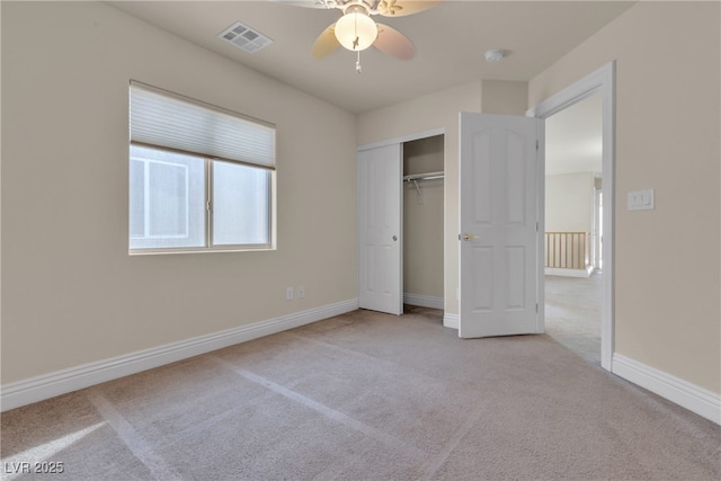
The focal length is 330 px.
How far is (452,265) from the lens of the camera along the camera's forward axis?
350cm

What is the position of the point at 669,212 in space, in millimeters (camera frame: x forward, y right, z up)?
(1920, 1799, 164)

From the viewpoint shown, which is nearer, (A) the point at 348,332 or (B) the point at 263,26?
(B) the point at 263,26

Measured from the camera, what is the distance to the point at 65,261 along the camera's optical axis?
2.00 meters

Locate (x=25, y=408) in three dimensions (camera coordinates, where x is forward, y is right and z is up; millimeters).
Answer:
(1822, -1851, -927)

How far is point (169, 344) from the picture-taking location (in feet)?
8.15

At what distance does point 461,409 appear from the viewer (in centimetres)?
181

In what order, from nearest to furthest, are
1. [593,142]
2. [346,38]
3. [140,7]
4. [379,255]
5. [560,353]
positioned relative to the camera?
[346,38], [140,7], [560,353], [379,255], [593,142]

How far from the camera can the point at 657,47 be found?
77.9 inches

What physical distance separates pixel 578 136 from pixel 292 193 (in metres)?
4.68

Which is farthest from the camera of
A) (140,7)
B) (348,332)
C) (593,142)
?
(593,142)

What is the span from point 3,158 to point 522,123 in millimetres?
3745

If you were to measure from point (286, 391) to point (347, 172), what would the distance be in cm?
276

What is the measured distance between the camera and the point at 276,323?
326 centimetres

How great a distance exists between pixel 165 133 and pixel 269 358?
6.15ft

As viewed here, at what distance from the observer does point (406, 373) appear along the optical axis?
7.53 ft

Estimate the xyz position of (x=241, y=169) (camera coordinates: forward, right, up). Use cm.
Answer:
(304, -109, 65)

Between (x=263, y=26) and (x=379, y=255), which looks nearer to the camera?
(x=263, y=26)

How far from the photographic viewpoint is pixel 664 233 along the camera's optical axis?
6.40 ft

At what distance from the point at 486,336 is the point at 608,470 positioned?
1.76 metres

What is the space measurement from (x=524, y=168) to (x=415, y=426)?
2505 millimetres

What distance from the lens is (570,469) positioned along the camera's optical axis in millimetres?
1337

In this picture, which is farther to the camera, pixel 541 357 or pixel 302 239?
pixel 302 239
